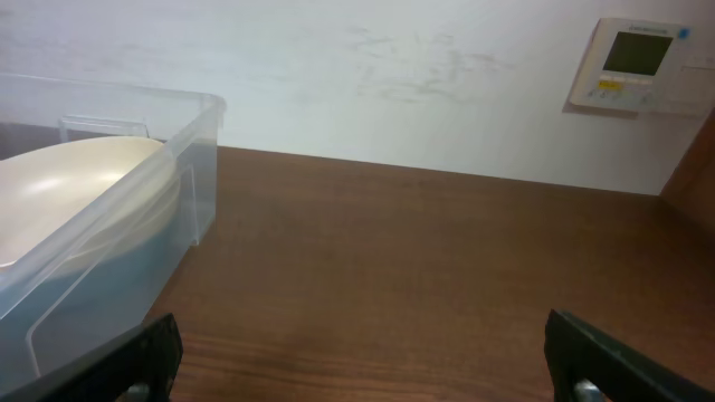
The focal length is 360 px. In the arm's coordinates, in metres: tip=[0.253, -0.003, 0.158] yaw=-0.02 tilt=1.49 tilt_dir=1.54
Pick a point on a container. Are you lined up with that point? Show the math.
Container: at (107, 145)
Going straight down, the gripper lands: below the image
Error right in the image ≈ -0.256 m
Error up in the image ≈ 0.295 m
Image right, in the arm's axes = (cos(yaw), sin(yaw)) = (cos(-0.02), sin(-0.02)) = (1.000, -0.020)
Image up, in the arm's axes = (-sin(yaw), cos(yaw)) = (0.020, 1.000)
Move = error right × image right + error up × image up = -0.256 × (1.000, -0.020) + 0.295 × (0.020, 1.000) = (-0.250, 0.300) m
Goal = tip + move = (0.253, -0.003) + (-0.250, 0.300) = (0.003, 0.297) m
Distance to move = √((-0.250)² + 0.300²) = 0.391 m
Lined up (within 0.02 m)? 0.391 ≥ 0.02, so no
